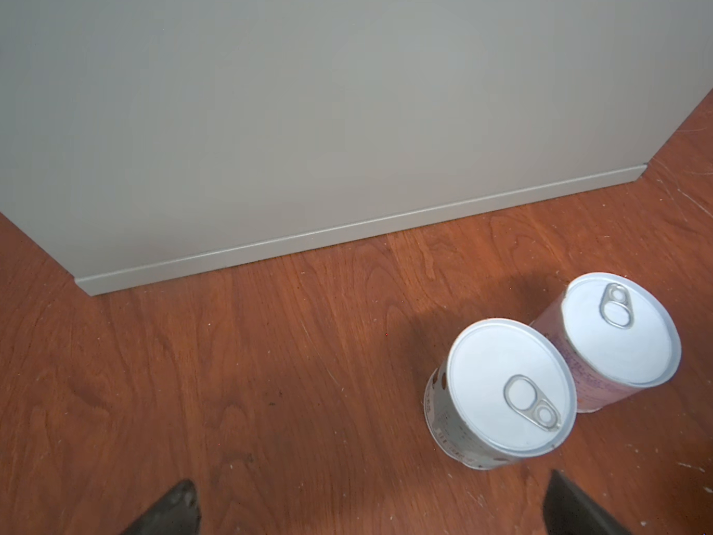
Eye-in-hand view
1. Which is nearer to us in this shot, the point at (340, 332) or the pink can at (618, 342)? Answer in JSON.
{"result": "pink can at (618, 342)"}
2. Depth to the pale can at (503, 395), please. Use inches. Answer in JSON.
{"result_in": 7.5}
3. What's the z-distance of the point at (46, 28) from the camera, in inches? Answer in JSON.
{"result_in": 6.2}
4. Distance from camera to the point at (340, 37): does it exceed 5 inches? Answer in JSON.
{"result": true}
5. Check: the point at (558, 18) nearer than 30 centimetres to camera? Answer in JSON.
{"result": true}
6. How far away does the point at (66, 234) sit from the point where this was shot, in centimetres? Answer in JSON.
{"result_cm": 23.8}
